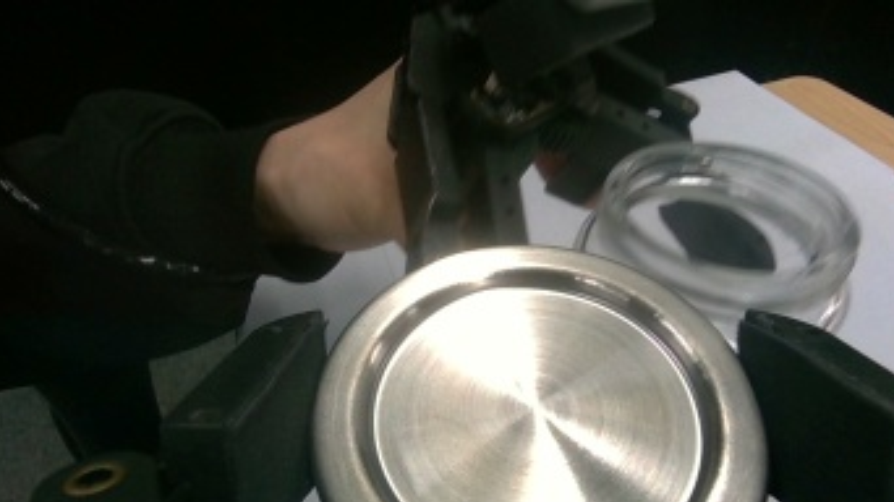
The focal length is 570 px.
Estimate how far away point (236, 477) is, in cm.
6.4
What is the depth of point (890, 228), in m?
0.394
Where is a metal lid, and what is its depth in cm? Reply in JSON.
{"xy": [539, 448], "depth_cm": 7.9}
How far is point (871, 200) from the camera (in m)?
0.418
